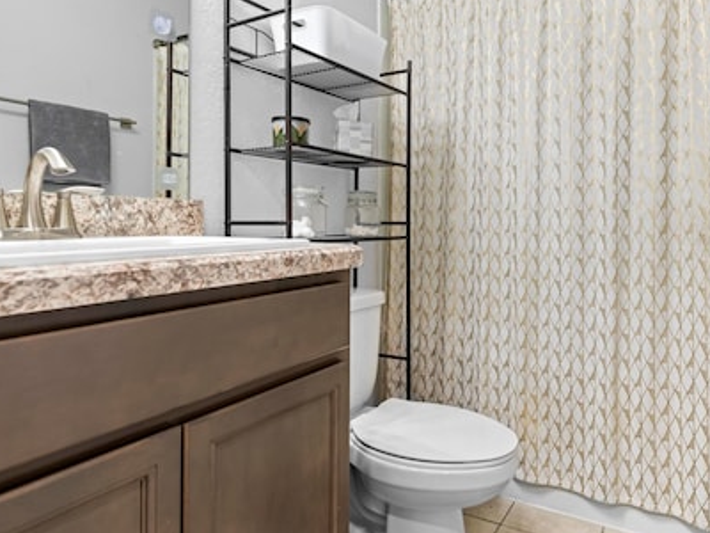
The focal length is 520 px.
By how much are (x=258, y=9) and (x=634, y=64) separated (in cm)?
120

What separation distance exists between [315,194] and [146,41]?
0.61 m

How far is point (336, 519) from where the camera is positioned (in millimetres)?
1063

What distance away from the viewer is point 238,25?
1469mm

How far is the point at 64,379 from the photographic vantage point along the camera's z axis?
643 mm

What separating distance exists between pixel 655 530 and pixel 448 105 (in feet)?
5.45

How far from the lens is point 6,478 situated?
0.61 meters

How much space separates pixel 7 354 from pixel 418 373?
166 centimetres

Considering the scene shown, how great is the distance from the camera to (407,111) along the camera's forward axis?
74.2 inches

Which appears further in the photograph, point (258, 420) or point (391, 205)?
point (391, 205)

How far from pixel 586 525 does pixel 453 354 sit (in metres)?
0.74

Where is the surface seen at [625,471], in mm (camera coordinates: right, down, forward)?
(910, 687, 1664)

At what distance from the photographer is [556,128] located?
1717mm

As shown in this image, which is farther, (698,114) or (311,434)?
(698,114)

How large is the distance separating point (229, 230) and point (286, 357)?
0.68 m

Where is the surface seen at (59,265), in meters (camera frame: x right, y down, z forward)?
(-0.36, 0.00, 0.71)

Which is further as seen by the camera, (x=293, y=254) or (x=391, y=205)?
(x=391, y=205)

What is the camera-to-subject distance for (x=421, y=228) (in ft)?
6.68

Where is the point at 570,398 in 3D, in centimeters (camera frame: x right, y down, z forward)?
(76, 47, 176)

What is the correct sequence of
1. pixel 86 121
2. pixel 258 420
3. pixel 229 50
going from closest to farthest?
1. pixel 258 420
2. pixel 86 121
3. pixel 229 50

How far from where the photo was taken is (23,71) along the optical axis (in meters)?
1.12

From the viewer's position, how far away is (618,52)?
1566 mm

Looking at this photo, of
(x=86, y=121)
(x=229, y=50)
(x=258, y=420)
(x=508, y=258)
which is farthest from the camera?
(x=508, y=258)
